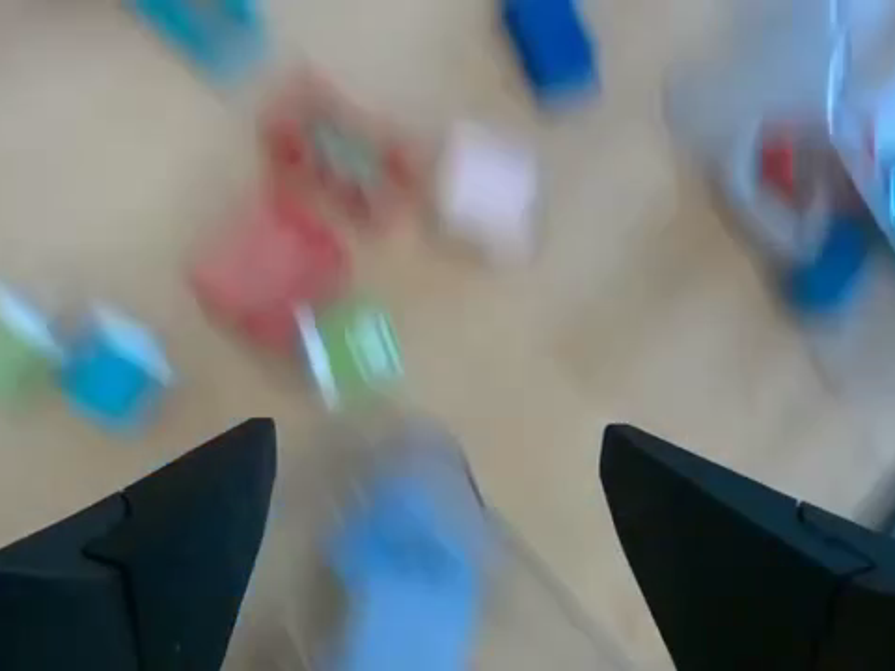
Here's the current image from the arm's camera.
1. Would pushing the red plug block at column 273, row 269 to the right, as seen from the camera, move it toward the blue block at column 547, row 47?
yes
2. With left and right reversed by mistake, which of the blue block at column 547, row 47 or the red plug block at column 273, row 269 would be picked as 'the one on the right'?
the red plug block
